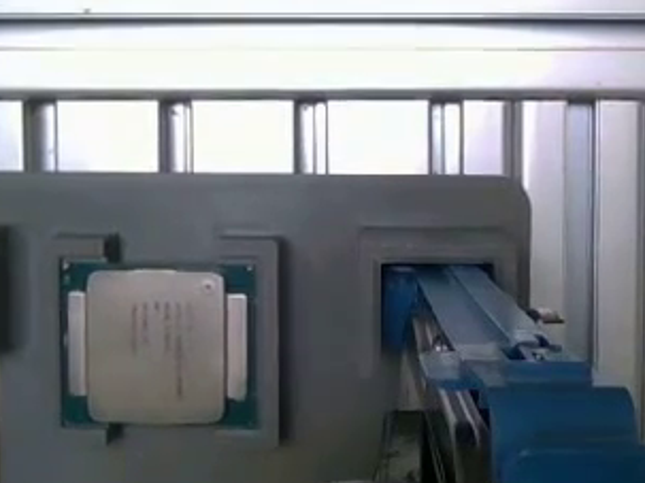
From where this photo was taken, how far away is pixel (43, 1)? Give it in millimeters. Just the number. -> 258
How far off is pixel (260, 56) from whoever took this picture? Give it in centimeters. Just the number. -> 25
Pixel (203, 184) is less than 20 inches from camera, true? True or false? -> True.
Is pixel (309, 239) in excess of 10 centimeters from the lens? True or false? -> True.
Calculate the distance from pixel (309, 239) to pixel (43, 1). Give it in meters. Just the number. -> 0.11
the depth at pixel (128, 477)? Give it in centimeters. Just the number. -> 25
